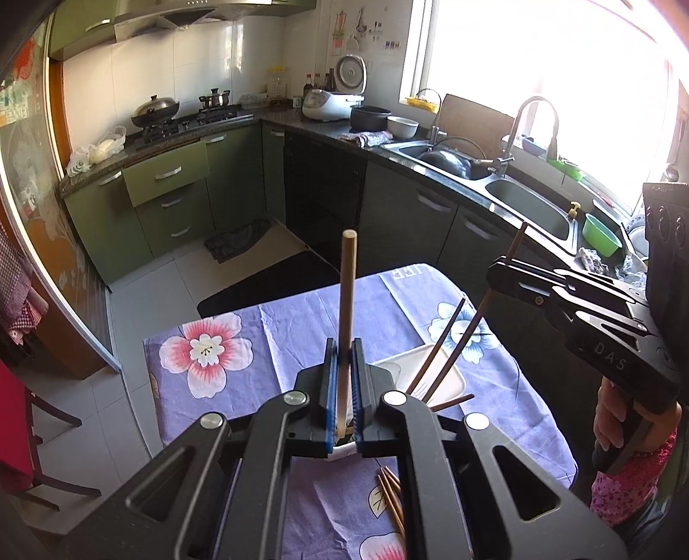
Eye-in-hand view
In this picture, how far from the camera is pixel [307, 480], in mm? 266 mm
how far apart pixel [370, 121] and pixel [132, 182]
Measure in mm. 1204 mm
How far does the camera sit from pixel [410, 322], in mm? 460 mm
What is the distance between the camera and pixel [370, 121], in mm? 1065 mm
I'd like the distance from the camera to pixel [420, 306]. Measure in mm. 491 mm
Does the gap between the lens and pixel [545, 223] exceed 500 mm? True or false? true
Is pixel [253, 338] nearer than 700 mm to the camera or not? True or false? true
